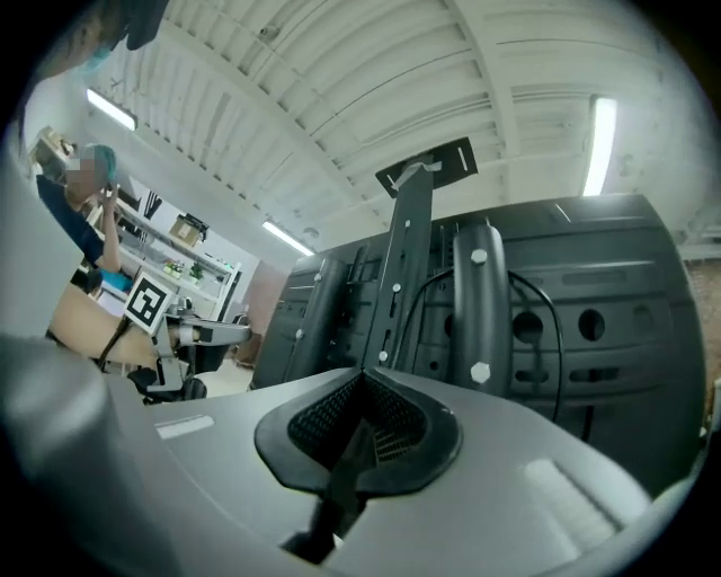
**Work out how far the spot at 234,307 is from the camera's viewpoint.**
roughly 5.24 m

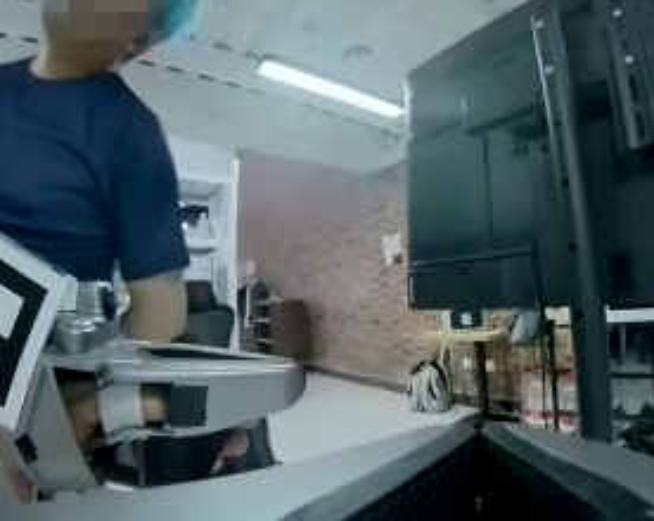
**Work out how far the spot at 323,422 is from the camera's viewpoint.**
roughly 2.96 m

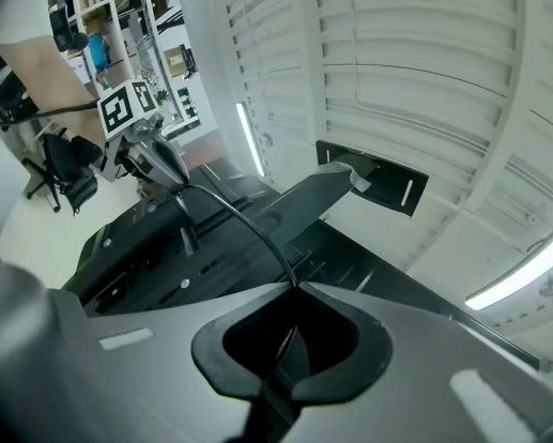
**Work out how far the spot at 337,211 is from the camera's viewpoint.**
roughly 2.24 m

